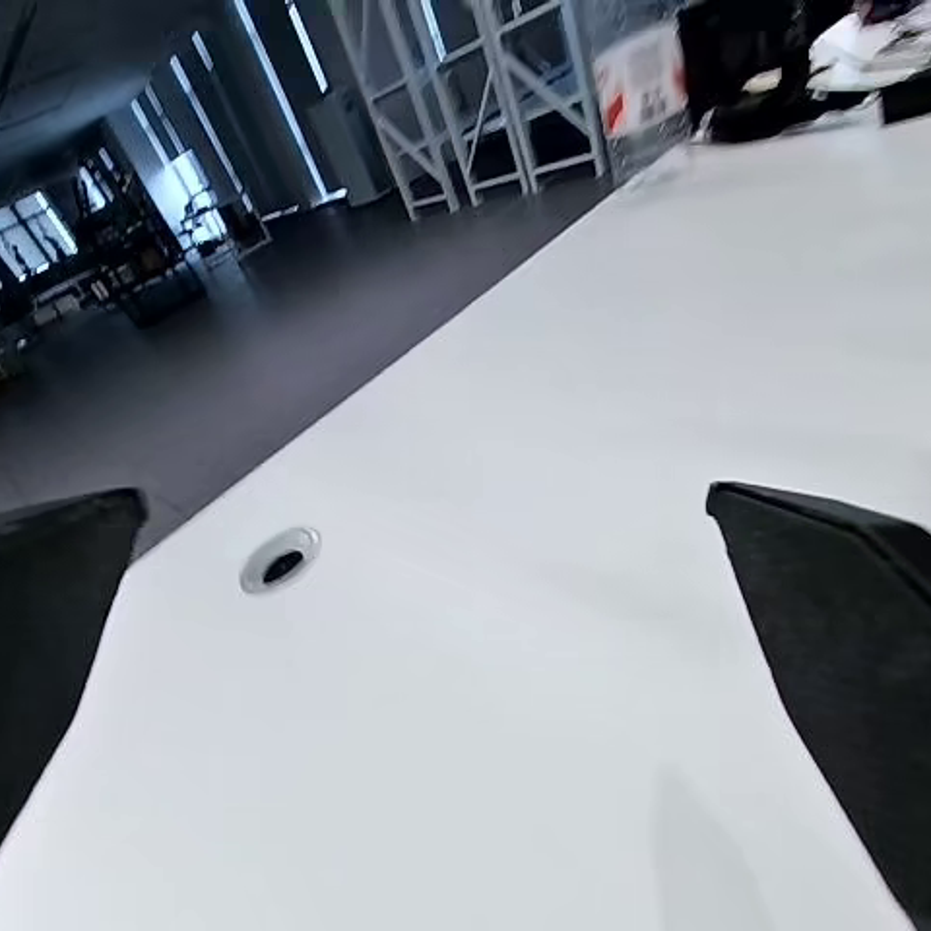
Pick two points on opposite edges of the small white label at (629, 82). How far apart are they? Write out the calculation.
Real size ≈ 10.5 cm
Edge pixels: (599, 90), (681, 70)
Size in pixels = √((681 - 599)² + (90 - 70)²) = 84 px
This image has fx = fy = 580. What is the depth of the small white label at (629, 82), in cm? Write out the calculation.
Depth = focal length · real size / size in pixels = 580 · 10.5 / 84 = 72.5 cm
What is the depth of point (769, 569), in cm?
8.4
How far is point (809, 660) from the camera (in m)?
0.076
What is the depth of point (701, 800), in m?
0.209
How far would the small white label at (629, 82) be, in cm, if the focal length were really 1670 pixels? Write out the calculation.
Depth = focal length · real size / size in pixels = 1670 · 10.5 / 84 = 208.8 cm
